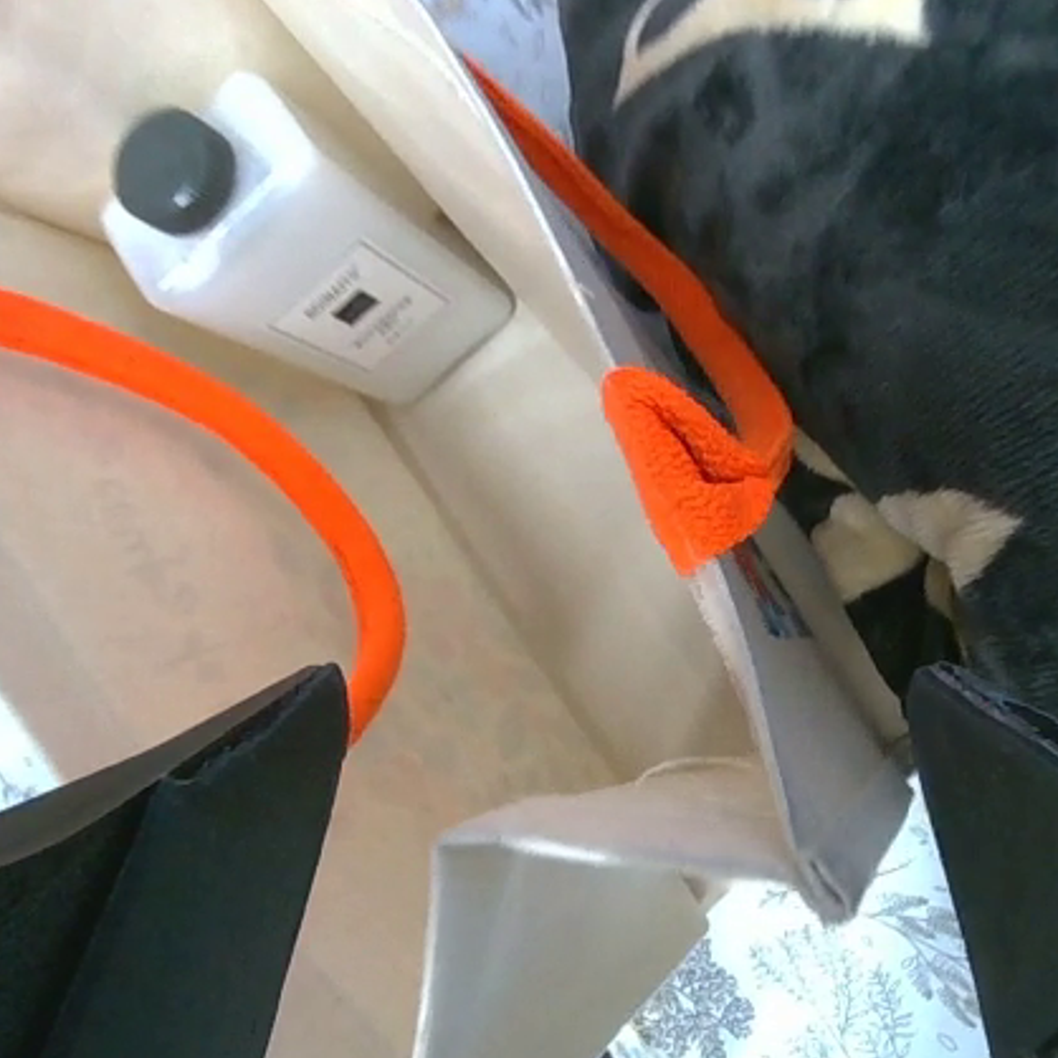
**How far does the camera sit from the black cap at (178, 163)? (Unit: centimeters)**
29.3 cm

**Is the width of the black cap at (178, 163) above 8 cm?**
no

